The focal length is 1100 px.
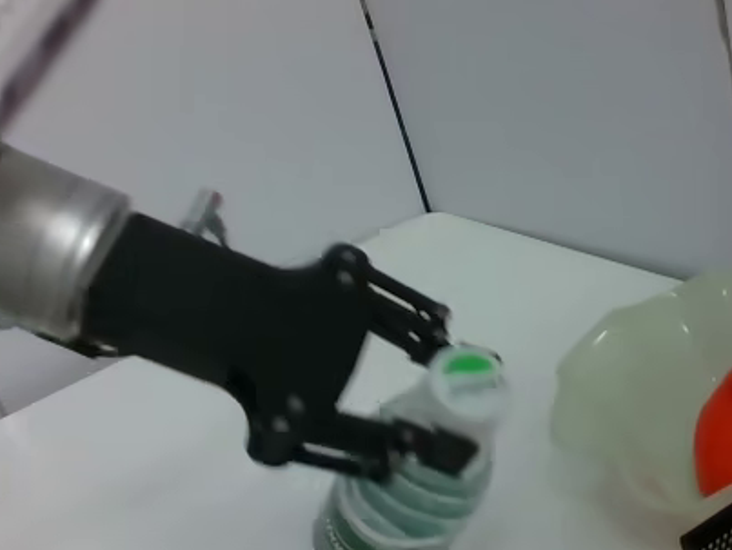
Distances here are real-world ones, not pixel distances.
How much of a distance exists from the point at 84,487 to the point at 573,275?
0.37 m

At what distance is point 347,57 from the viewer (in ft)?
3.17

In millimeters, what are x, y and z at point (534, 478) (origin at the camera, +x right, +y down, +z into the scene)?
(91, 110, 585)

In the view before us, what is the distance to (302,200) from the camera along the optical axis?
978 mm

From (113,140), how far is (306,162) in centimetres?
16.5

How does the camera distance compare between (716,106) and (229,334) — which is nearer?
(229,334)

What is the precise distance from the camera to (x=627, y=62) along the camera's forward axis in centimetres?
69.8

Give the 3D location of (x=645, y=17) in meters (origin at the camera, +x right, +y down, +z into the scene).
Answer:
(0.170, -0.157, 0.666)

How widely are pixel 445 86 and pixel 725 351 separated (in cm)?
39.3

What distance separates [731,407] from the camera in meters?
0.49

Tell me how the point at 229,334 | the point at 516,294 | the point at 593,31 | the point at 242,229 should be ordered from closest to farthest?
the point at 229,334 → the point at 593,31 → the point at 516,294 → the point at 242,229

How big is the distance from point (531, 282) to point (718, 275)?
22.1cm

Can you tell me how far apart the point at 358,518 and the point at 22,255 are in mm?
164

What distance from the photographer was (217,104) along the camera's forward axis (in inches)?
36.45

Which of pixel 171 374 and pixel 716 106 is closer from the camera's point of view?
pixel 716 106

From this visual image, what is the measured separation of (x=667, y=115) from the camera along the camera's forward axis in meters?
0.69

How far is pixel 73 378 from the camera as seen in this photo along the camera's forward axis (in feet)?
3.04

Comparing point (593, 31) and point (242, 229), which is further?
point (242, 229)

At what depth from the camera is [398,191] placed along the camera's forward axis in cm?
101.8

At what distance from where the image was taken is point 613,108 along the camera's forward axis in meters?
0.73

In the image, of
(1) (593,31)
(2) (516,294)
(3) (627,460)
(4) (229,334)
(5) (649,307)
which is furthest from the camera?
(2) (516,294)

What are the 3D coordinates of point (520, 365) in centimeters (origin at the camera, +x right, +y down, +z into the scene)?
(10.0, 5.9, 70.3)

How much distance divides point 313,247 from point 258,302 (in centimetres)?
62.1
